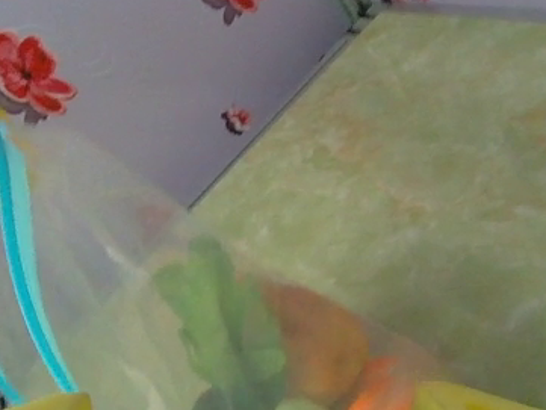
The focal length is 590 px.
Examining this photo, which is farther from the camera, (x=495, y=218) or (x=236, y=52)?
(x=236, y=52)

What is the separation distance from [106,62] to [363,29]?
317mm

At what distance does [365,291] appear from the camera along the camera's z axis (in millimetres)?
470

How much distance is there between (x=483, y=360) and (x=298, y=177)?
0.284m

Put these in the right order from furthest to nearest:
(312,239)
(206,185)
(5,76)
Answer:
(206,185) > (5,76) > (312,239)

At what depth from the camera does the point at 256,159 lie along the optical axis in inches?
26.75

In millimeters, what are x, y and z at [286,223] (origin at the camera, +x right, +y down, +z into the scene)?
(13, 17, 576)

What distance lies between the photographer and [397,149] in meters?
0.554

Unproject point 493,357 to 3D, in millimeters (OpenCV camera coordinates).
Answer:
(137, 95, 377)

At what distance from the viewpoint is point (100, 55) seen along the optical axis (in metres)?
0.680

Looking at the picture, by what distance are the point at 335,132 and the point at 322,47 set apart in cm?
24.0

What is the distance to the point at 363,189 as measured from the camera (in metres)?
0.545

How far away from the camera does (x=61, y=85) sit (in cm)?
66.9

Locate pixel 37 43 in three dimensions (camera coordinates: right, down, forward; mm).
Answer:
(-266, -182, 642)

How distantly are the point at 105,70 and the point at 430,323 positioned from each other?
47.7 cm

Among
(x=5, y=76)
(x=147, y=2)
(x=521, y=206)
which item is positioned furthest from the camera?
(x=147, y=2)

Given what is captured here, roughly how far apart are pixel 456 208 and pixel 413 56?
0.751 feet

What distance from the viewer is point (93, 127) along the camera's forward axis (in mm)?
703

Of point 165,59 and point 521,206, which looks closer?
point 521,206

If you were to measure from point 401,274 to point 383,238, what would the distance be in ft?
0.142

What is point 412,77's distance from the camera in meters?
0.611

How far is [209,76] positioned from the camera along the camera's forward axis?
2.476ft
